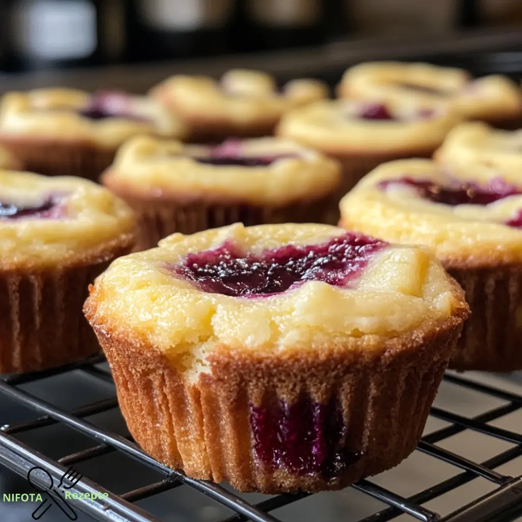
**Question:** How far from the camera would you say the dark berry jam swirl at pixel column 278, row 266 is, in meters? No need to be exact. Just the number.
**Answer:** 0.25

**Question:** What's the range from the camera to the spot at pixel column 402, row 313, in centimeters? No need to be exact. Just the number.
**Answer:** 23

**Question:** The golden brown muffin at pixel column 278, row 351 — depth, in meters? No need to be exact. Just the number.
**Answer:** 0.23

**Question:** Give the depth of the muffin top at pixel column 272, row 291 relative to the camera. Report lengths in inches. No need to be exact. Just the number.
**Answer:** 10

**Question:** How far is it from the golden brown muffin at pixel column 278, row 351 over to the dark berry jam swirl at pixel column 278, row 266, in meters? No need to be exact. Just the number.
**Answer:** 0.03

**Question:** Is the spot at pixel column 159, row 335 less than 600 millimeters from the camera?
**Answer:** yes

